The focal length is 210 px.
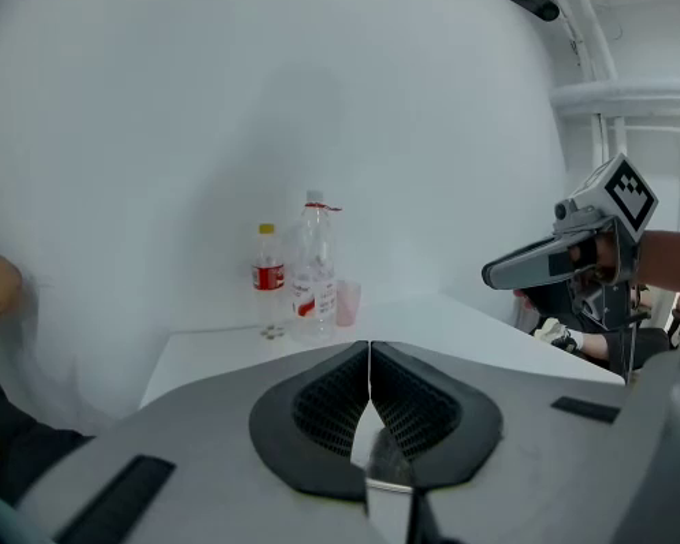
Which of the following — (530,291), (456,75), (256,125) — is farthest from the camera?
(456,75)

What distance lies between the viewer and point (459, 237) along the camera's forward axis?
0.66 m

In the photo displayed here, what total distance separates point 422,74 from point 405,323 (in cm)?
73.2

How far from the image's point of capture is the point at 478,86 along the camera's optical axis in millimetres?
492

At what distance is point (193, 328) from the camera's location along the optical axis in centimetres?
42.3

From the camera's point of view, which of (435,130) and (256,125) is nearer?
(256,125)

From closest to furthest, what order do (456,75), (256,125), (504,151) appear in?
(256,125)
(456,75)
(504,151)

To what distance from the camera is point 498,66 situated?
49.4cm

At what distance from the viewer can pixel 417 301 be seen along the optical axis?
2.084 ft

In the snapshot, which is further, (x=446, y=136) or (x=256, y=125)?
(x=446, y=136)

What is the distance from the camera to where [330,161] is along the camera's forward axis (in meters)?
0.42

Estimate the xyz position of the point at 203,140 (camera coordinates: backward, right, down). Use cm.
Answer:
(-31.7, -27.3, -24.1)

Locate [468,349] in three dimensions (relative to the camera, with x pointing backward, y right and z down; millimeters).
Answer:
(-409, 284, 185)

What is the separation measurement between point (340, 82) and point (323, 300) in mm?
490

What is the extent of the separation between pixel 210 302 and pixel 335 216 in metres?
0.34

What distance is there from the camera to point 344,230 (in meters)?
0.49

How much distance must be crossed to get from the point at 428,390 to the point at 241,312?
0.47m

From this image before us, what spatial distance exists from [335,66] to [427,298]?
722mm

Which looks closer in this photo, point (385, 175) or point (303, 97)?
point (303, 97)

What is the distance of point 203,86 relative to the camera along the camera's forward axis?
0.28 metres

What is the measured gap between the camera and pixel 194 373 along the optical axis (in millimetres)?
316

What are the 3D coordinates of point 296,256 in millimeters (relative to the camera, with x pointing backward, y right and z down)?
(-420, -89, -31)

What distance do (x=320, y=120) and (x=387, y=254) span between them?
14.99 inches
